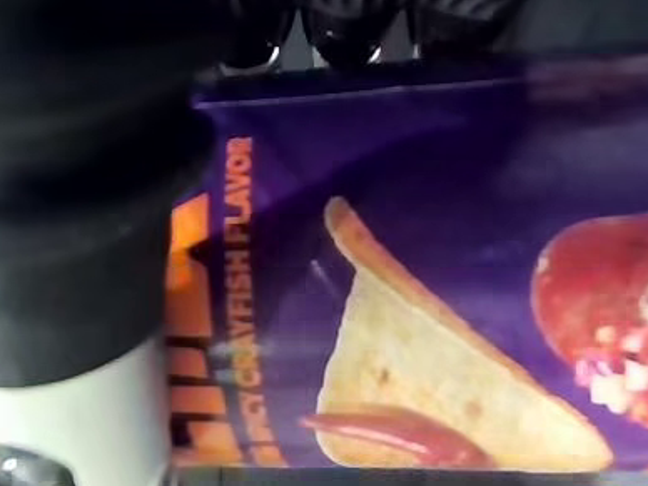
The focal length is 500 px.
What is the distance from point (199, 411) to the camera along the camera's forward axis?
8.9 cm

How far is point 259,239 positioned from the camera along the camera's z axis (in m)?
0.08

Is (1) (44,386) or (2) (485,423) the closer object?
(1) (44,386)

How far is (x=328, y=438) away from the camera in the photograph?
0.09 m

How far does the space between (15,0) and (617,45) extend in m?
0.10

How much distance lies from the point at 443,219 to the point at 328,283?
20 mm

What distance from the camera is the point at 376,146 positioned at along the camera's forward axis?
0.08m

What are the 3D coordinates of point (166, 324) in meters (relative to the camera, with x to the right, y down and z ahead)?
(-0.026, 0.013, 0.079)

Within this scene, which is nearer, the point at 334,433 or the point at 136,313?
the point at 136,313

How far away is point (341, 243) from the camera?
78mm

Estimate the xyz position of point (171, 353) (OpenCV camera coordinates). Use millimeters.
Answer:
(-25, 18, 81)

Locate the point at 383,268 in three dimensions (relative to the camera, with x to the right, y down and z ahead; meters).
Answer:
(0.009, 0.004, 0.080)

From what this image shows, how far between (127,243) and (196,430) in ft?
0.17

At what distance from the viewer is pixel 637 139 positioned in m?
0.08

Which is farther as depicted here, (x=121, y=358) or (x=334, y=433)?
(x=334, y=433)

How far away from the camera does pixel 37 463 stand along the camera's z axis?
0.07 m

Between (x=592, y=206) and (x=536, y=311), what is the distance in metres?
0.02

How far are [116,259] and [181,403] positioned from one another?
3.8 centimetres

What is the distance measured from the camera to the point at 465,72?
8.1 centimetres

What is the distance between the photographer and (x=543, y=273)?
0.262 feet

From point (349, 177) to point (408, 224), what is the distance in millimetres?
11
